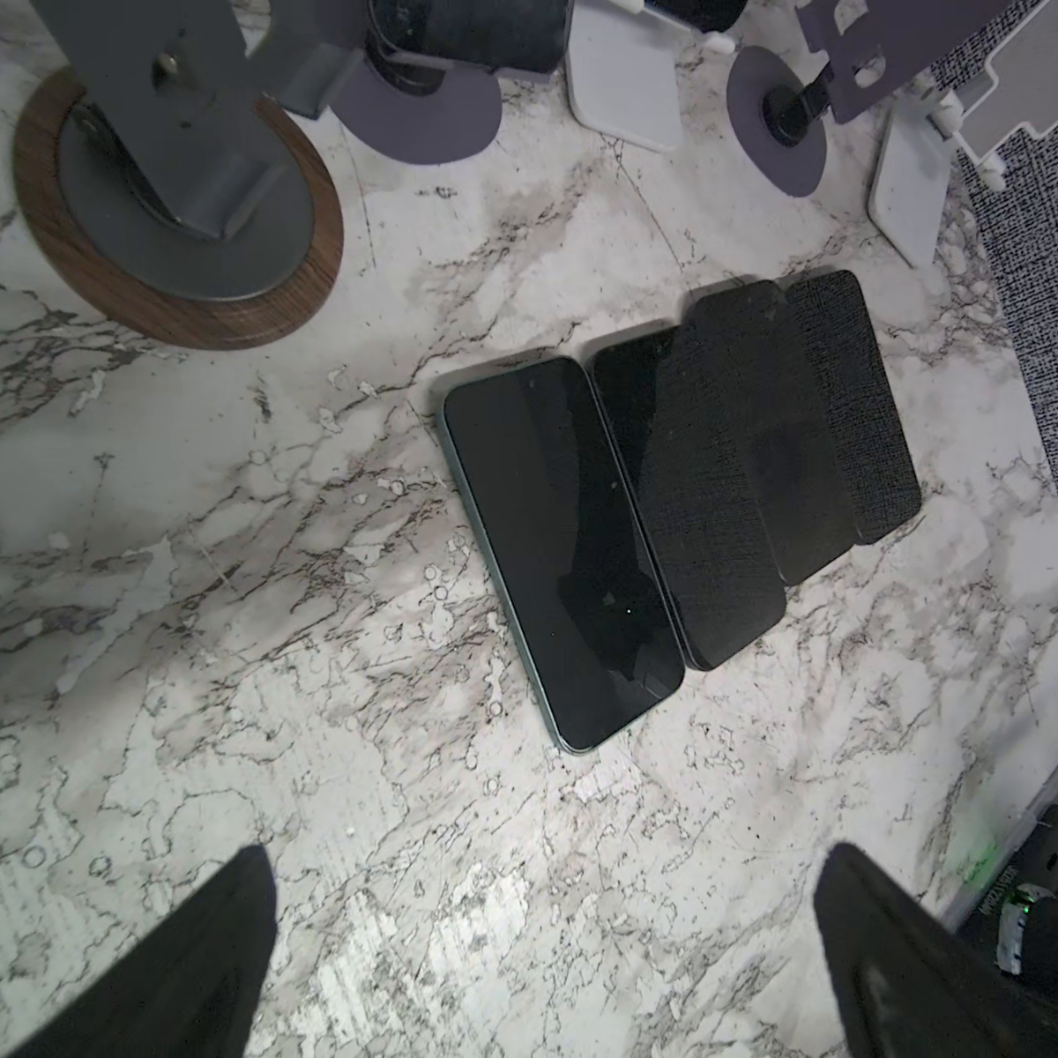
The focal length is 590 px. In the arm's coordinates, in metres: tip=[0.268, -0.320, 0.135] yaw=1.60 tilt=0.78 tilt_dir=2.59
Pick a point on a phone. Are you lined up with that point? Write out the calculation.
Phone: at (527, 446)
Spot straight below the gripper: (359, 758)
Gap right in the image: about 0.059 m
Gap up in the image: about 0.110 m
Image right, in the arm's axes = (cos(yaw), sin(yaw)) = (cos(1.60), sin(1.60)) = (-0.029, 1.000)
Image up, in the arm's axes = (-sin(yaw), cos(yaw)) = (-1.000, -0.029)
Move = gap right * image right + gap up * image up = 0.059 * (-0.029, 1.000) + 0.110 * (-1.000, -0.029) = (-0.112, 0.056) m
Target = tip + move = (0.268, -0.320) + (-0.112, 0.056) = (0.156, -0.264) m
Distance to move = sqrt((-0.112)^2 + 0.056^2) = 0.125 m
Lined up (within 0.02 m)? 0.125 >= 0.02, so no
